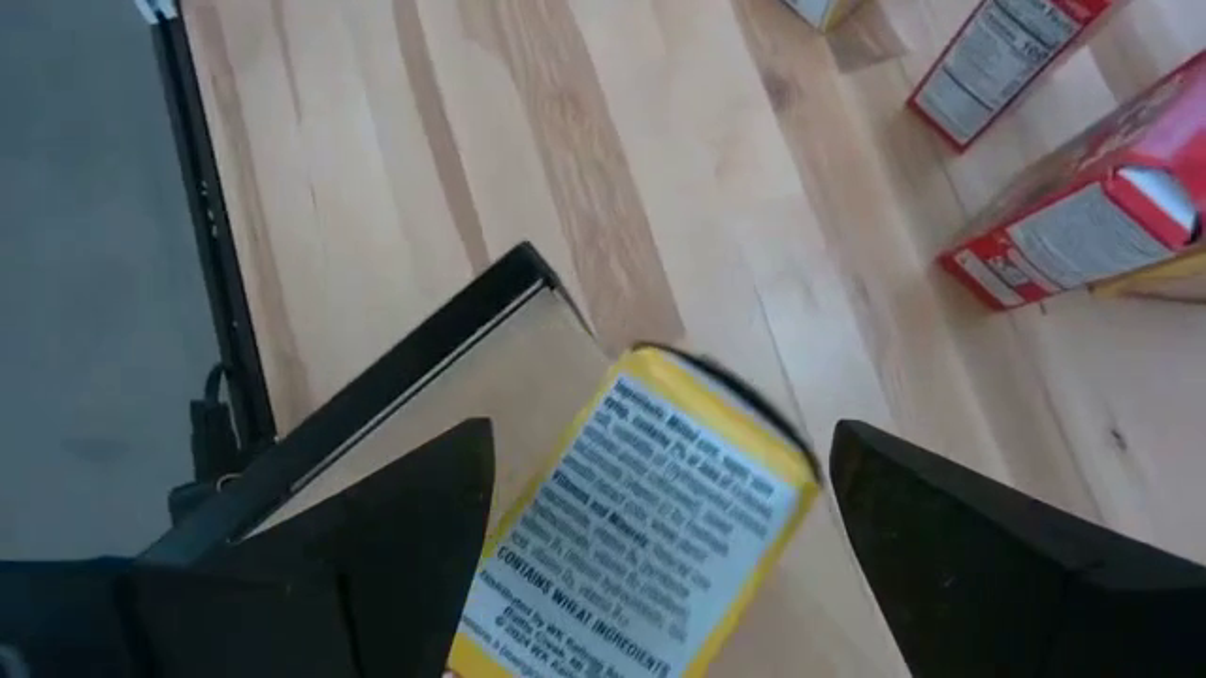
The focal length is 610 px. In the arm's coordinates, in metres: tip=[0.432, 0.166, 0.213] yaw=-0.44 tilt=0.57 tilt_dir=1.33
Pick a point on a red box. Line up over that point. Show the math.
Red box: at (1014, 36)
Going straight down, the gripper lands at: (670, 446)
Gap right in the image ≈ 0.144 m
Gap up in the image ≈ 0.173 m
Image right, in the arm's axes = (cos(yaw), sin(yaw)) = (cos(-0.44), sin(-0.44)) = (0.905, -0.426)
Image up, in the arm's axes = (-sin(yaw), cos(yaw)) = (0.426, 0.905)
Move = gap right × image right + gap up × image up = 0.144 × (0.905, -0.426) + 0.173 × (0.426, 0.905) = (0.204, 0.095) m
New position = tip + move = (0.432, 0.166) + (0.204, 0.095) = (0.636, 0.261) m
Length of the move = √(0.204² + 0.095²) = 0.225 m
Already lined up (within 0.02 m)? 0.225 ≥ 0.02, so no
